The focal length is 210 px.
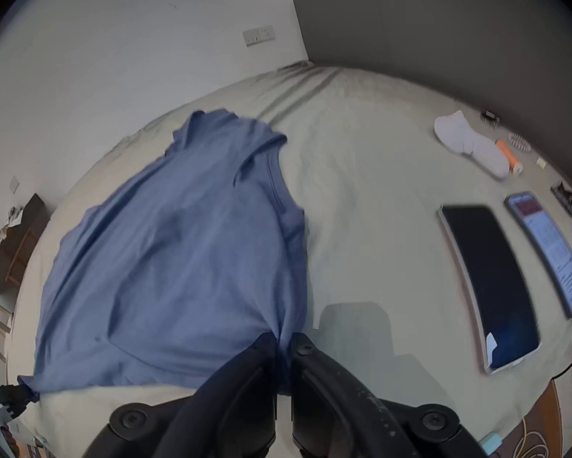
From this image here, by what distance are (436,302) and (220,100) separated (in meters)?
0.927

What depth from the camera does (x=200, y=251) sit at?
0.196 meters

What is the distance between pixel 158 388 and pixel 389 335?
0.636ft

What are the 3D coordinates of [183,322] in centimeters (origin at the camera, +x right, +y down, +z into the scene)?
(-8.8, 7.8, 15.1)

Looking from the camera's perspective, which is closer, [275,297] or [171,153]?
[275,297]

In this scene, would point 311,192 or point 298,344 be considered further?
point 311,192

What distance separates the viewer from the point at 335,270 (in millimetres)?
162

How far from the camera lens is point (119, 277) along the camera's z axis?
0.195 meters

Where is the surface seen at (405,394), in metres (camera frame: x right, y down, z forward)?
(0.079, 0.107, 0.090)

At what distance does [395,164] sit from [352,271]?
15.9 cm

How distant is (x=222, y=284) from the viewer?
0.167 meters

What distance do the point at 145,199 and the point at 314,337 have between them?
34.7 cm

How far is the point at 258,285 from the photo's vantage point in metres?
0.152

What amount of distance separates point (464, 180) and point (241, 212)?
0.892 ft

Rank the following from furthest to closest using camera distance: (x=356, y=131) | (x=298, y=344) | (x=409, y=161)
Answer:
(x=356, y=131), (x=409, y=161), (x=298, y=344)

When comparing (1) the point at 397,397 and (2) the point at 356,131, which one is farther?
(2) the point at 356,131

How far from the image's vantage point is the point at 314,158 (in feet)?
0.882

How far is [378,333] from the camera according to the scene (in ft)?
0.404

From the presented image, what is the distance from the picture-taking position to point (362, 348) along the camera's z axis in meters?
0.119

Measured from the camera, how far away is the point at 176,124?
2.227ft

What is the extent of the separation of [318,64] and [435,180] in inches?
43.32

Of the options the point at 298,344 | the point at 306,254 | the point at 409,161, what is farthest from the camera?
the point at 409,161

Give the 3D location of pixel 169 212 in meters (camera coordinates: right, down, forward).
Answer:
(-0.154, -0.024, 0.248)
